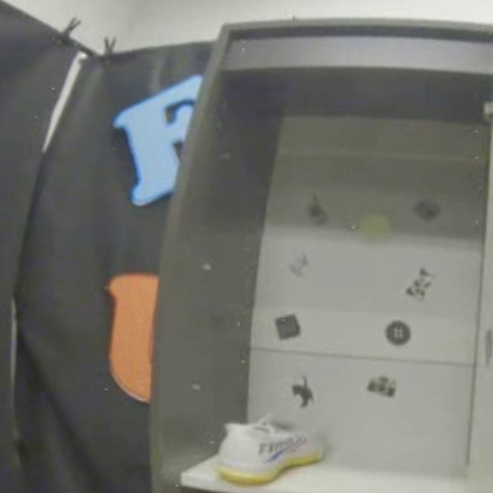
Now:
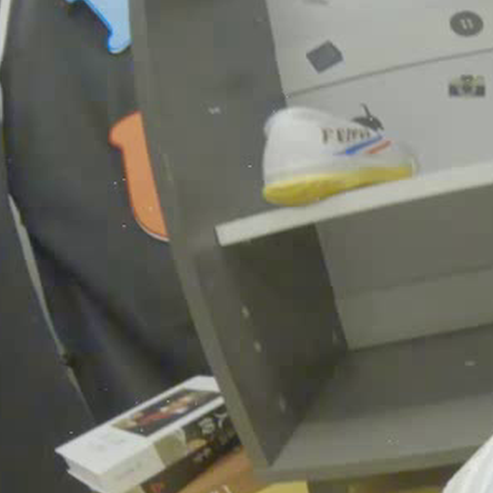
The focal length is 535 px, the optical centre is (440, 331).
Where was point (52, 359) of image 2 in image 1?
[5, 440]
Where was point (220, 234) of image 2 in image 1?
[181, 477]
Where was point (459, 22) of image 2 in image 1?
[393, 330]
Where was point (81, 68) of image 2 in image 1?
[104, 205]
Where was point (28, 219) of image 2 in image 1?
[22, 320]
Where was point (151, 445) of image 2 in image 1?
out of view
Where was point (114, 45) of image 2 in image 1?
[137, 197]
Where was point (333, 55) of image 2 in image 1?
[294, 328]
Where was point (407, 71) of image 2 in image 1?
[343, 361]
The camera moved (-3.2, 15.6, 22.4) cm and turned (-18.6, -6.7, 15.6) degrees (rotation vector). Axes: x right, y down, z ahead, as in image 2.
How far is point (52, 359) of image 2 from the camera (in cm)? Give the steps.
Same point in image 1: (5, 440)
Lens distortion: too large to triangulate
Depth by eye ≈ 83.3 cm
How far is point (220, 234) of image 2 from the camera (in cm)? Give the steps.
Same point in image 1: (181, 477)
Lens distortion: too large to triangulate
Depth by eye ≈ 36.7 cm
